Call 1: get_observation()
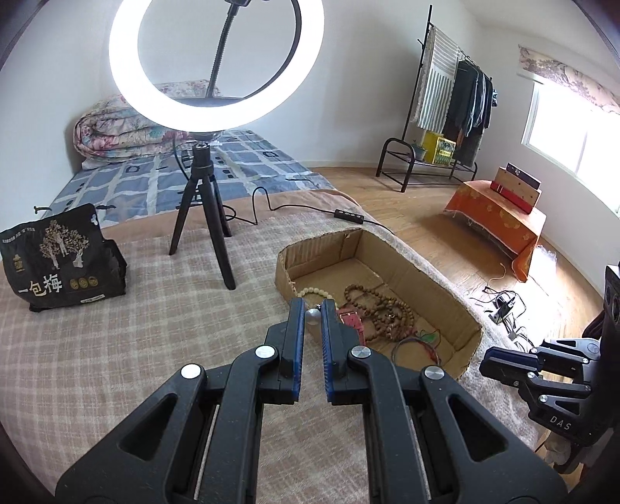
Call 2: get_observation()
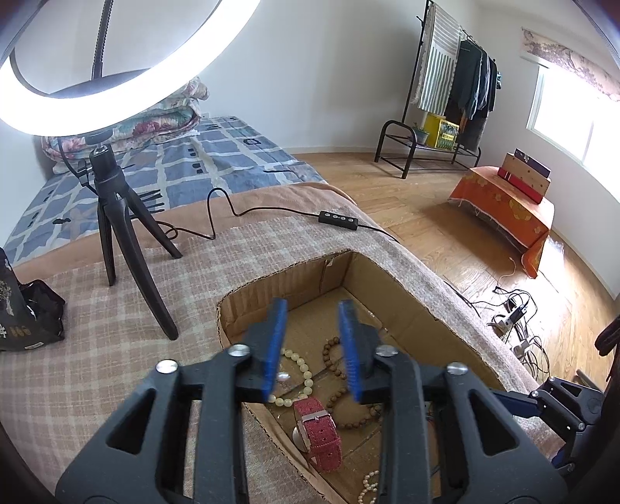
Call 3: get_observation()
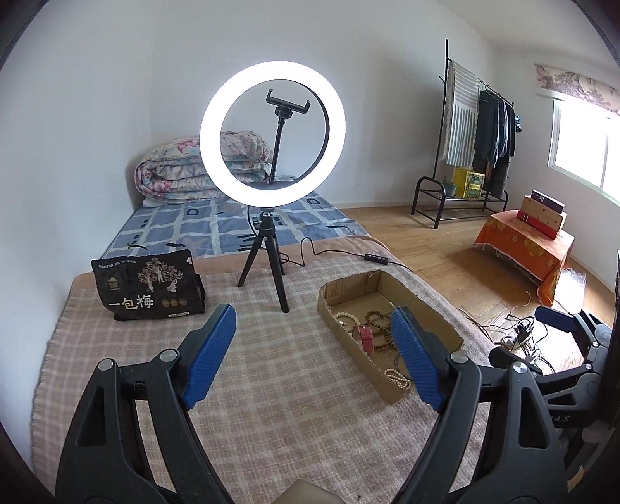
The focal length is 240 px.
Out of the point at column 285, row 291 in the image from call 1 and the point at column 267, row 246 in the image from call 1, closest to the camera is the point at column 285, row 291 in the image from call 1.
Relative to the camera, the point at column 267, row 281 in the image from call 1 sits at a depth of 13.9 in.
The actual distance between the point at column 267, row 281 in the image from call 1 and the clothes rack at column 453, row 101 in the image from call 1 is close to 91.0 in.
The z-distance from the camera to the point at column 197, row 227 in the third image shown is 32.9 in.
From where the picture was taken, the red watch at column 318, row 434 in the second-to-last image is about 4.7 in away.
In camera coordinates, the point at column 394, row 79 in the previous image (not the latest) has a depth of 63.5 in.
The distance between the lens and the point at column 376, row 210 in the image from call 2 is 46.6 in.
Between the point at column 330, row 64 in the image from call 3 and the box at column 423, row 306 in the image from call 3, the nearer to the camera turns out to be the box at column 423, row 306 in the image from call 3.
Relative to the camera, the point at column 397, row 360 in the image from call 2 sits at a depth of 2.8 in.
